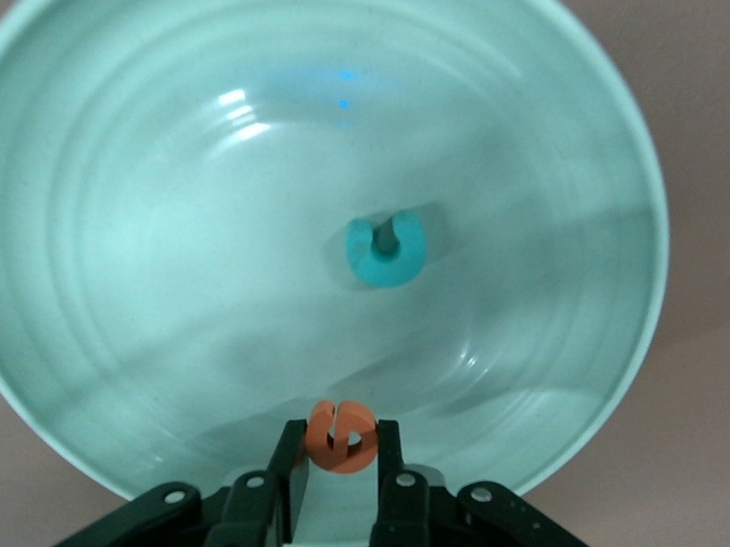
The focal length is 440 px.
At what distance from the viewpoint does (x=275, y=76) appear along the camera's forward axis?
0.11m

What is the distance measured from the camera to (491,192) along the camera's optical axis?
0.13 metres

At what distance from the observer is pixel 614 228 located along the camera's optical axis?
12.2 cm

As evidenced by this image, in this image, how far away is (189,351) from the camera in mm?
150

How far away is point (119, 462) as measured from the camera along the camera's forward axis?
0.15 metres

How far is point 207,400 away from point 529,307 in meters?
0.12

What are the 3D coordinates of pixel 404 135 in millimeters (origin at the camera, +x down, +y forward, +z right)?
(-39, 121, 10)

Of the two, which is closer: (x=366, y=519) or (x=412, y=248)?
(x=412, y=248)

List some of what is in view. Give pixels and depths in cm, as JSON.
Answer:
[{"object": "green plate", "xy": [137, 228], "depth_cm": 13.1}]

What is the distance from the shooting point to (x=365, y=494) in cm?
17.0

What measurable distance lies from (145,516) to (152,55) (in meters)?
0.11

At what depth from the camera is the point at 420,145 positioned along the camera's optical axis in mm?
122

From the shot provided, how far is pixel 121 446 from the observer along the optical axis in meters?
0.15

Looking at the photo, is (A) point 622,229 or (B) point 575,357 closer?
(A) point 622,229

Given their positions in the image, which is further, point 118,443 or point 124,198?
point 118,443

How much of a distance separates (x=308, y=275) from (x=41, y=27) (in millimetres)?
87

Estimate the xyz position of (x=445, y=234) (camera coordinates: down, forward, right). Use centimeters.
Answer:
(-1.3, 13.5, 2.3)

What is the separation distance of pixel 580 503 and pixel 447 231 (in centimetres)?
14.9
